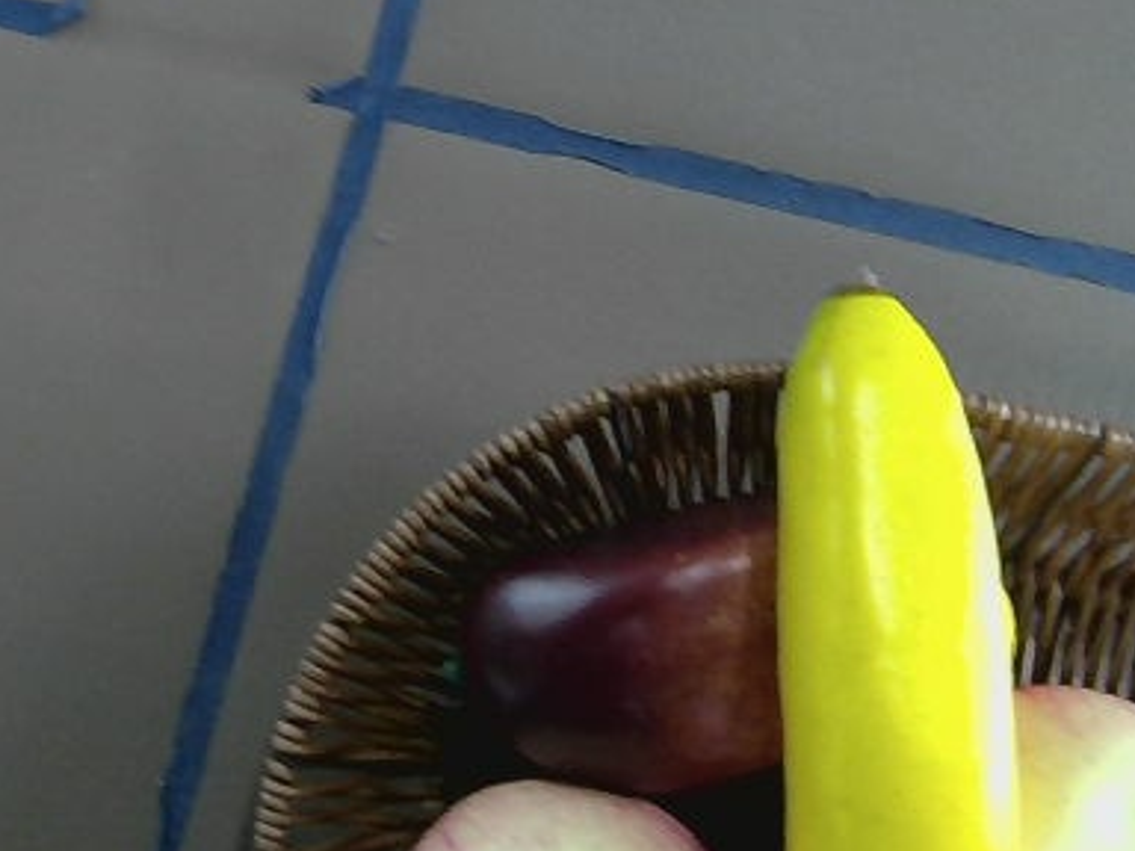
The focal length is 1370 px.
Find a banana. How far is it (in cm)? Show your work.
Location: (891, 604)
Opposite edges: (781, 667), (1008, 670)
Apparent size = √((1008 − 781)² + (670 − 667)²) = 227 px
Physical size ≈ 4.1 cm
Distance from the camera = focal length × physical size ÷ apparent size = 1370 × 4.1 ÷ 227 = 24.7 cm
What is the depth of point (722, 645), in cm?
28.8
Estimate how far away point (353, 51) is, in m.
0.371
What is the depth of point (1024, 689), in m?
0.305
